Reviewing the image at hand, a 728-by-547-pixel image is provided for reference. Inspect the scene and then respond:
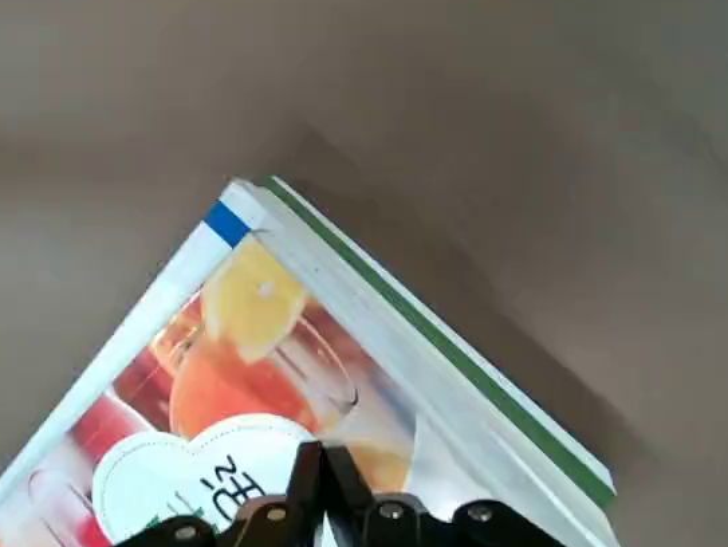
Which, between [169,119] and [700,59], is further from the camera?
[169,119]

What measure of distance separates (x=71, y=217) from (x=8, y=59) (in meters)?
0.084

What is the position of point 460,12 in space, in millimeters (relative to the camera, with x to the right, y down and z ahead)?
(37, -100, 199)

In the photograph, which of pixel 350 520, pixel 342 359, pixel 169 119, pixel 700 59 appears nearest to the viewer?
pixel 350 520

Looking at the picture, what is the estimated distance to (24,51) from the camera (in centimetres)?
24.6

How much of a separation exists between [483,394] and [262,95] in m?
0.149

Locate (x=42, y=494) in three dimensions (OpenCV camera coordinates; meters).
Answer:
(-0.117, 0.080, 0.185)

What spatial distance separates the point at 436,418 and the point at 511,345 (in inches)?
2.34

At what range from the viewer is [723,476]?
0.598 ft

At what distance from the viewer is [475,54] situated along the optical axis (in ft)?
0.650

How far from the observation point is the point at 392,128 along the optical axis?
20.6 centimetres

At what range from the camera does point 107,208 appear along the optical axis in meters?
0.237

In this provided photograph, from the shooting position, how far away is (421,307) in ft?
0.660

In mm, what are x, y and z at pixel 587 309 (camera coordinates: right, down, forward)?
(83, 13, 191)

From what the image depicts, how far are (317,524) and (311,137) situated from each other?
14.8 centimetres

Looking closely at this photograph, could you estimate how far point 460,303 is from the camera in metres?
0.202

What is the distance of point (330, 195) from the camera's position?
8.37 inches

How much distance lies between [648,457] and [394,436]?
0.102 metres

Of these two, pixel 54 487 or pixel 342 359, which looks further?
pixel 54 487

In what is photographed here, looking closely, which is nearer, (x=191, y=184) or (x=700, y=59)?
(x=700, y=59)

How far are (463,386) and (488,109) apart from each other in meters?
0.104

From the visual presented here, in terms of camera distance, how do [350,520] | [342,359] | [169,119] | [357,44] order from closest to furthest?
[350,520] < [342,359] < [357,44] < [169,119]

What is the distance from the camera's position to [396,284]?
204 mm
